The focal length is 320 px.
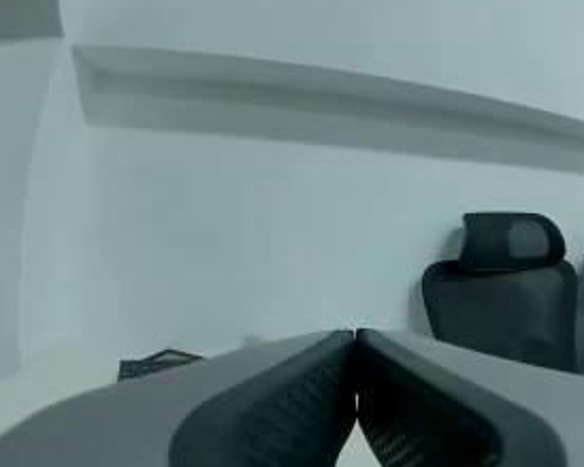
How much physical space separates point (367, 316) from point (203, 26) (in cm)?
90.7

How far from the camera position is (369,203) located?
92.4cm

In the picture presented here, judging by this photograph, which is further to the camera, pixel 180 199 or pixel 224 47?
pixel 180 199

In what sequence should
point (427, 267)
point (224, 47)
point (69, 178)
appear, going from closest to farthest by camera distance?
point (224, 47)
point (69, 178)
point (427, 267)

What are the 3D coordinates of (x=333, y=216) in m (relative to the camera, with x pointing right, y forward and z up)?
(0.117, 0.913, 0.047)

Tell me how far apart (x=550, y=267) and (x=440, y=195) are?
0.446 metres

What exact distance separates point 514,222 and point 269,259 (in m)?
0.752

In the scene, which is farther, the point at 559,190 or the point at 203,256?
the point at 559,190

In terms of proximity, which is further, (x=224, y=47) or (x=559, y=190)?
(x=559, y=190)

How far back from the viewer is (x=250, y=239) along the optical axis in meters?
0.894

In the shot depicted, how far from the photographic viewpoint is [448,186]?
37.30 inches

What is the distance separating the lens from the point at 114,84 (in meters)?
0.862

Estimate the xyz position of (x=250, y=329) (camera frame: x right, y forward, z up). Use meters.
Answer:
(-0.115, 0.890, -0.260)

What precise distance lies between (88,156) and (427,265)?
1043mm

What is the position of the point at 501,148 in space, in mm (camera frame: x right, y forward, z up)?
(749, 970, 292)

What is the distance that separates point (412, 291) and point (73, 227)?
98.5 cm

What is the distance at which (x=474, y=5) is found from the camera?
79.1 cm

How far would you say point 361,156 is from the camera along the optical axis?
923 mm

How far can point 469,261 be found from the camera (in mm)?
840

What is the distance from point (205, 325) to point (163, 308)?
12.2 centimetres

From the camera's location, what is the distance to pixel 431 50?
2.535ft

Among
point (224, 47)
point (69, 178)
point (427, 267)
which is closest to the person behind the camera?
point (224, 47)

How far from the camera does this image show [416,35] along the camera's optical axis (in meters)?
0.770
